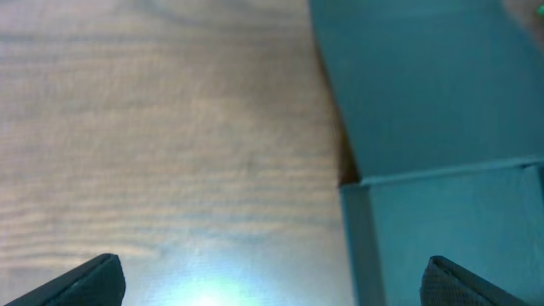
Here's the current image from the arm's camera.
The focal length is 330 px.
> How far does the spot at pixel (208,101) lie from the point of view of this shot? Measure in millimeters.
320 mm
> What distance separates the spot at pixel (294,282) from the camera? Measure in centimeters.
30.0 cm
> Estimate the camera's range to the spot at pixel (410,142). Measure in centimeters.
24.4 cm
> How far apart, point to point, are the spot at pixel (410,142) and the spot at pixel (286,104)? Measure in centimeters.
12.5 cm
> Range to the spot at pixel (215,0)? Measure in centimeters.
33.5 cm
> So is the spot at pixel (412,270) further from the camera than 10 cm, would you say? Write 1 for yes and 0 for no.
1
